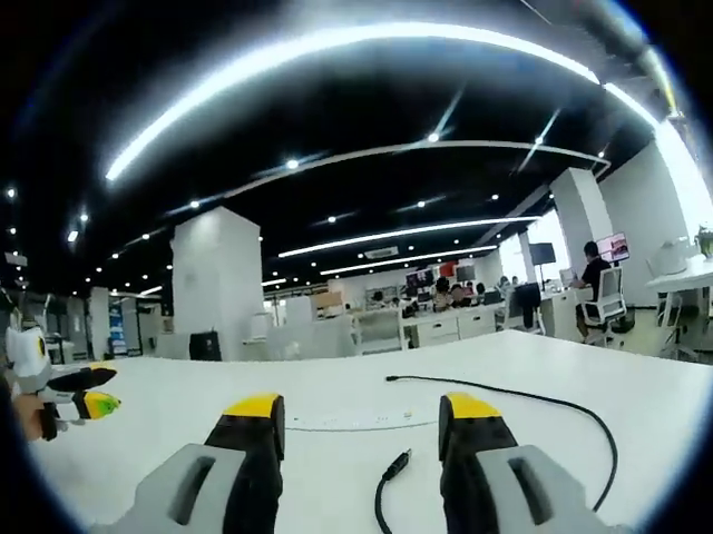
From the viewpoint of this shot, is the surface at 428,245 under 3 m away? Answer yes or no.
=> No
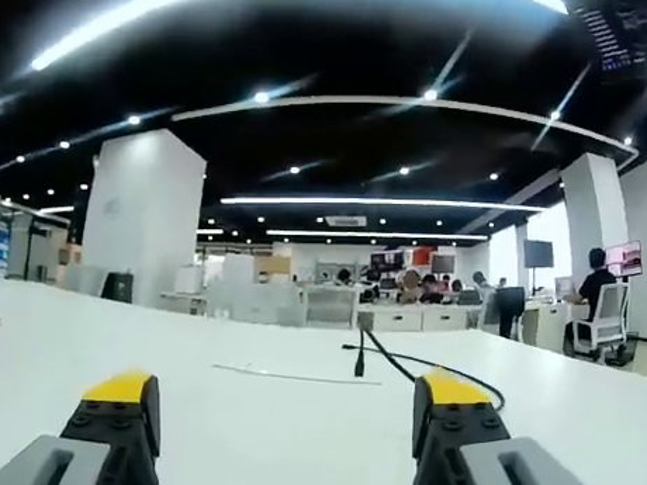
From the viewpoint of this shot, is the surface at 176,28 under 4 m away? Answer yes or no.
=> Yes
